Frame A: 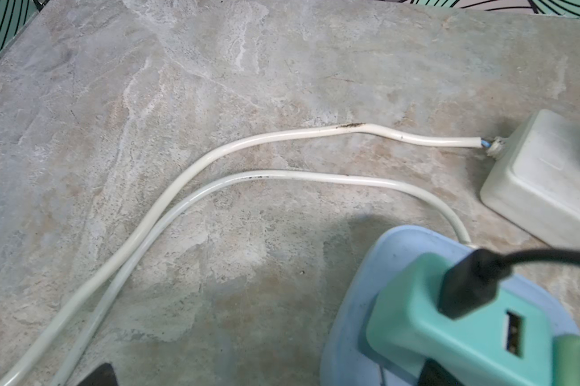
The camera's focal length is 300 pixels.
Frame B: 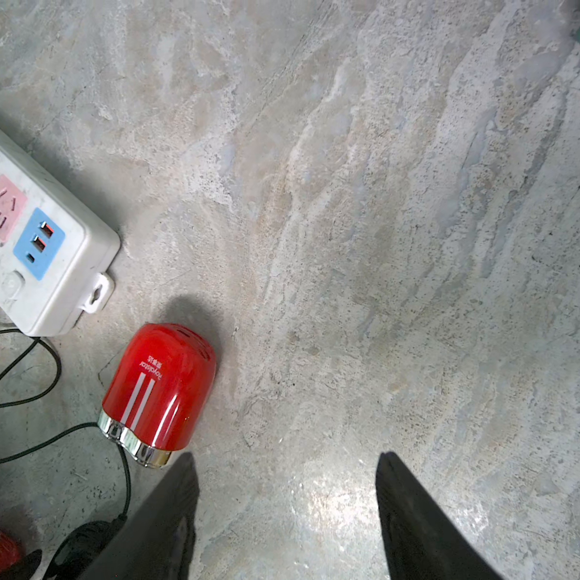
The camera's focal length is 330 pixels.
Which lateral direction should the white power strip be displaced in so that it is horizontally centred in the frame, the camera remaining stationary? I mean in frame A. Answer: left
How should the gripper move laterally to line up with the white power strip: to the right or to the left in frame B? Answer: left
